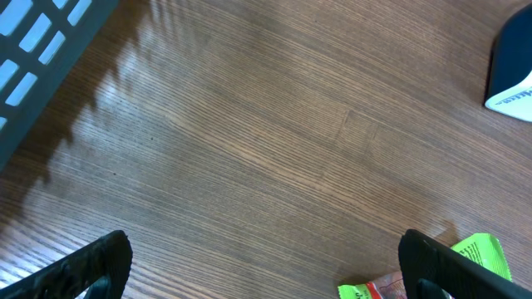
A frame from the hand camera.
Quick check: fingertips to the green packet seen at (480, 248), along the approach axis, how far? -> around 5.7 in
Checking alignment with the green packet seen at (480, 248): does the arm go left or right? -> right
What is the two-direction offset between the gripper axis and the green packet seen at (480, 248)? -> 9.1 in right, 6.0 in down
